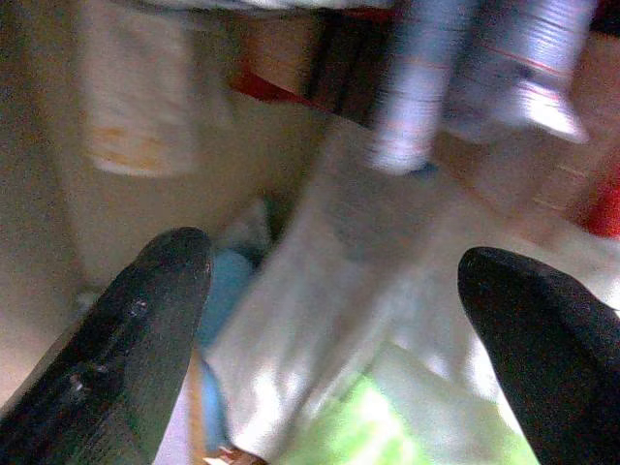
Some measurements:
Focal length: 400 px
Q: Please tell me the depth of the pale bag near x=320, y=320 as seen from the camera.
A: 410 mm
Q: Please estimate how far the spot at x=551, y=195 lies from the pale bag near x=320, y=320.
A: 281 mm
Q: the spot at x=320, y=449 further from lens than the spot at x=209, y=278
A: yes
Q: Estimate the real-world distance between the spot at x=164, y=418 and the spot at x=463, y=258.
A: 79 mm
